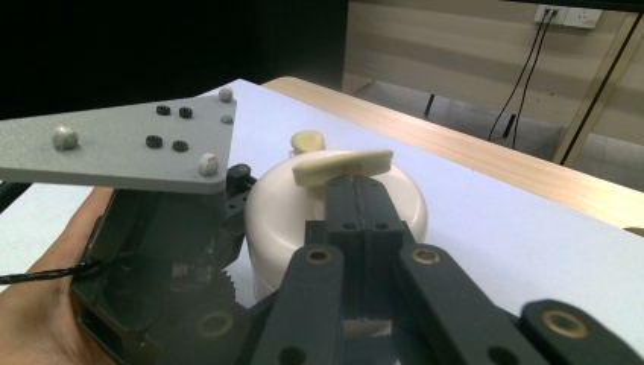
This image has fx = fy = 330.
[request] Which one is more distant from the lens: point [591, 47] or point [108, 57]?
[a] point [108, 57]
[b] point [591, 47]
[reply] b
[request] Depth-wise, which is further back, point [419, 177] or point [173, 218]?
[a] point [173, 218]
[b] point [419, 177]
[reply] b
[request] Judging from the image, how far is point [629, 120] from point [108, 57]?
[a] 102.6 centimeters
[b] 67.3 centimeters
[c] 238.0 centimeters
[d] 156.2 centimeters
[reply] d
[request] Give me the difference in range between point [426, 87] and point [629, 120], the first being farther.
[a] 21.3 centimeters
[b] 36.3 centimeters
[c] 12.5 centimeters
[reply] b
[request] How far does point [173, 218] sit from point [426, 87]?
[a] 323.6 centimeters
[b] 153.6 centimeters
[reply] b
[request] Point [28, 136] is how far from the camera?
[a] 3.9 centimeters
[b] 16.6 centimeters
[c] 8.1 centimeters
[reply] c
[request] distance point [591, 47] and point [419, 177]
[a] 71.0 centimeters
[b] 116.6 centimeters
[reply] b
